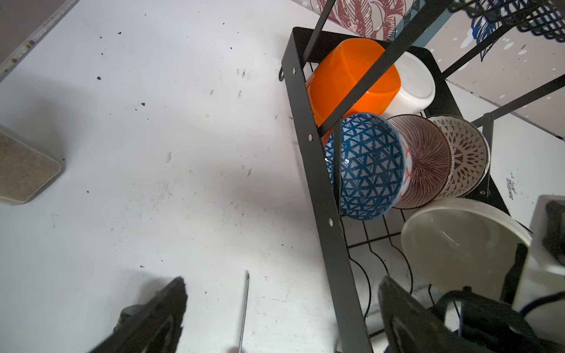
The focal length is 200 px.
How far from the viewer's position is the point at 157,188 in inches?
9.03

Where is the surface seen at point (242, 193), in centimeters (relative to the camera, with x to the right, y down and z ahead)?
(-5.0, 2.6, 25.5)

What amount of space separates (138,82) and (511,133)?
0.80m

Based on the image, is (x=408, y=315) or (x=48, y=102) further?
(x=48, y=102)

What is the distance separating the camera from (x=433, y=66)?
0.36m

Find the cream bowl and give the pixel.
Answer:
[458, 244]

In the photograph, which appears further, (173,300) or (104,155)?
(104,155)

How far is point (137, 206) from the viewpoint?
0.22 meters

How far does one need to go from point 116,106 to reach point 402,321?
0.33m

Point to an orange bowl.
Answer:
[352, 79]

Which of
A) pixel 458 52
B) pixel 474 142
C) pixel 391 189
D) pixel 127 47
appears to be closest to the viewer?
pixel 391 189

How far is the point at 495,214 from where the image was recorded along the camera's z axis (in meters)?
0.18

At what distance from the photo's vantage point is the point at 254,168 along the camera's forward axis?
270mm

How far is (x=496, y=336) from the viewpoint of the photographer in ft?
0.51

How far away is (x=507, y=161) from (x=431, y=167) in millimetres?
391

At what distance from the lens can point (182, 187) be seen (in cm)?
23.7

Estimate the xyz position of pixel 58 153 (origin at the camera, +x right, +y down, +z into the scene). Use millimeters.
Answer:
(-239, -19, 212)

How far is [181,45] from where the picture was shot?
298mm

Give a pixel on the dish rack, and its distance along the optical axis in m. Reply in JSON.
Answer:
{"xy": [321, 183], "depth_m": 0.225}

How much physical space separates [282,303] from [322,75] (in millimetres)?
270
